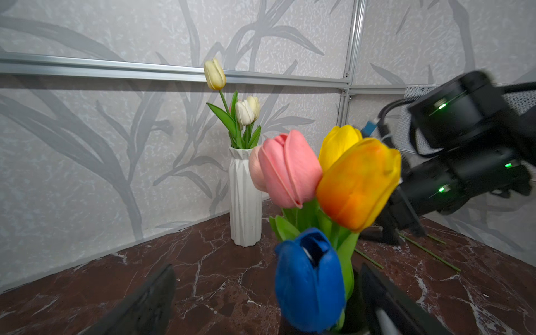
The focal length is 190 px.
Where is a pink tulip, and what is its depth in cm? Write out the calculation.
Location: (291, 168)
Endpoints: (278, 136), (303, 203)
Apparent span = sqrt((303 - 278)^2 + (203 - 136)^2) = 72 px
True span: about 4.2 cm
Distance = focal length * true span / apparent span = 190 * 4.2 / 72 = 11.1 cm
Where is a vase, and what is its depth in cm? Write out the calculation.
Location: (246, 197)
Endpoints: (244, 149), (246, 246)
Apparent span = sqrt((246 - 244)^2 + (246 - 149)^2) = 97 px
True span: about 23.6 cm
Distance = focal length * true span / apparent span = 190 * 23.6 / 97 = 46.2 cm
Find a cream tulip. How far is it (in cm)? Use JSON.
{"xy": [215, 74], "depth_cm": 31.8}
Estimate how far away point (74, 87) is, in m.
0.375
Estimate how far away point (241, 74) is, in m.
0.516
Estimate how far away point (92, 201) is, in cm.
44.2
